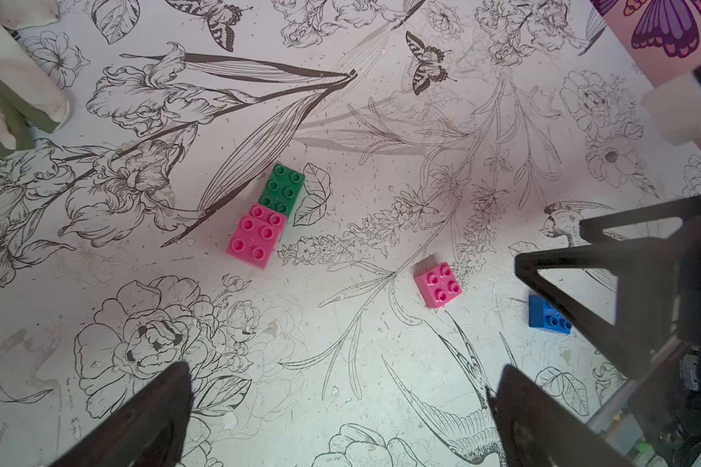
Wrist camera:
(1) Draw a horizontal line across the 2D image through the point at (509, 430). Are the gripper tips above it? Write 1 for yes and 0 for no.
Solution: 1
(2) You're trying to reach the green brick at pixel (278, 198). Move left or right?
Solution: left
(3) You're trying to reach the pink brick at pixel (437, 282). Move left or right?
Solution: right
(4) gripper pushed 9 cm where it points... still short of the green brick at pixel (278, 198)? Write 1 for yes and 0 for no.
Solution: 1
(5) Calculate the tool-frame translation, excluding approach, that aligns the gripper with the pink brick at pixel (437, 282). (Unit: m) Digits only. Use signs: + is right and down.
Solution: [0.087, 0.103]
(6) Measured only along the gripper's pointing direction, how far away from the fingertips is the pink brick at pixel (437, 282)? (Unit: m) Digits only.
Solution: 0.168
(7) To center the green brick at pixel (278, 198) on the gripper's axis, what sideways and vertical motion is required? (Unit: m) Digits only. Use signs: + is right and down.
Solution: [-0.062, 0.035]
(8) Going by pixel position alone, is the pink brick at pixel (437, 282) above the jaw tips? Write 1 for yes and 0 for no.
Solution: 1
